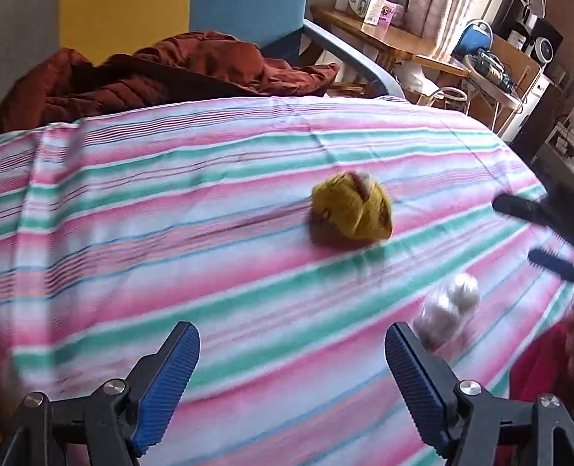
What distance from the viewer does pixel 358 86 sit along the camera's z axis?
1368 millimetres

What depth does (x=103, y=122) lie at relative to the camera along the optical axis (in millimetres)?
327

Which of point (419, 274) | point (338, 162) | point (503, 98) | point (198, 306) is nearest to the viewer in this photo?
point (198, 306)

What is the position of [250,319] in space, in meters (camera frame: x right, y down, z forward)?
(-0.027, 0.064, 0.219)

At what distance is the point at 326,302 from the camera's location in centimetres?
24.1

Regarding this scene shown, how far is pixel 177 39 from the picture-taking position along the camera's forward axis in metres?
0.448

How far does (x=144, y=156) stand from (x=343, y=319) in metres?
0.261

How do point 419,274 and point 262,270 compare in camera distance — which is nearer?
point 262,270

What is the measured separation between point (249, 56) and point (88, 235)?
433 millimetres

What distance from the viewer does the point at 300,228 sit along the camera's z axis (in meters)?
0.285

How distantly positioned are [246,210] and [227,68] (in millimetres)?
335

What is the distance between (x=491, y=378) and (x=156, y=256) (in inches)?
12.61

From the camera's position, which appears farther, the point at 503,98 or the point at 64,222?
the point at 503,98

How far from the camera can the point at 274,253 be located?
0.261 meters

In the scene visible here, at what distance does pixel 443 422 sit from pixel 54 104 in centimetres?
59.8

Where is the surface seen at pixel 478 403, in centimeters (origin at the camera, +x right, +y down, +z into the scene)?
(5.3, 4.7, 6.3)

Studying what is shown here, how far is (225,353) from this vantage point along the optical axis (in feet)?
0.646

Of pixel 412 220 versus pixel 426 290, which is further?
pixel 412 220

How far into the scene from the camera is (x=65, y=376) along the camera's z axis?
0.155m

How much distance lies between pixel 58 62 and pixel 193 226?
456 mm

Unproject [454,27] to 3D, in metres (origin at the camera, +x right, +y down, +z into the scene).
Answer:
(0.842, -1.061, 1.120)

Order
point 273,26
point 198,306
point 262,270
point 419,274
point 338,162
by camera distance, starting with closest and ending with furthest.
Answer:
point 198,306 → point 262,270 → point 419,274 → point 338,162 → point 273,26

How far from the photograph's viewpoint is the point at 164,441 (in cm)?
14.7
